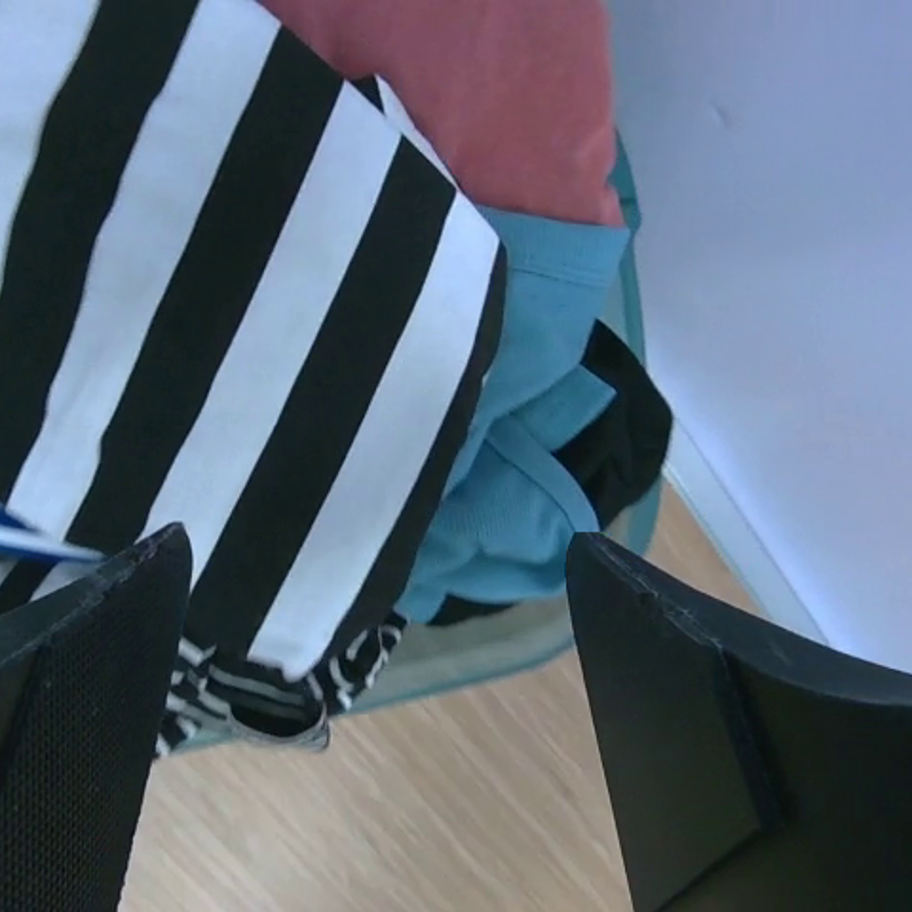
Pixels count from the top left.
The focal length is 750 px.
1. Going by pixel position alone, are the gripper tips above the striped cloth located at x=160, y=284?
no
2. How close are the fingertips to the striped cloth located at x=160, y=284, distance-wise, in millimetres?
91 millimetres
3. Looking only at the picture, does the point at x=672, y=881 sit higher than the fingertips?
no
